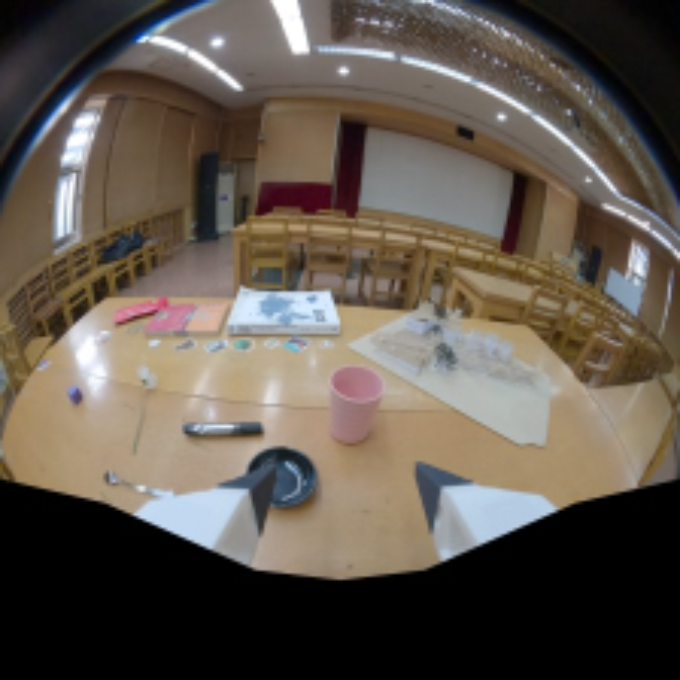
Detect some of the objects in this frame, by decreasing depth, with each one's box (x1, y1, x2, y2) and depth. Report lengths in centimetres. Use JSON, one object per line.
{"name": "wooden chair", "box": [304, 222, 352, 304], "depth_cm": 251.9}
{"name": "wooden chair", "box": [489, 252, 525, 282], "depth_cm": 232.5}
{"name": "wooden chair", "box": [358, 228, 422, 310], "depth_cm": 231.8}
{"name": "wooden chair", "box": [455, 240, 495, 273], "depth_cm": 227.0}
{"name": "wooden chair", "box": [246, 219, 294, 291], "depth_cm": 219.5}
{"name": "wooden chair", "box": [522, 285, 568, 346], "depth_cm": 126.5}
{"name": "red notebook", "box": [146, 304, 194, 337], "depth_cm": 62.9}
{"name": "pink cup", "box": [331, 367, 386, 443], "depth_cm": 42.4}
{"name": "black marker", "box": [182, 422, 264, 437], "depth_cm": 35.7}
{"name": "black round dish", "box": [249, 446, 316, 507], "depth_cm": 32.6}

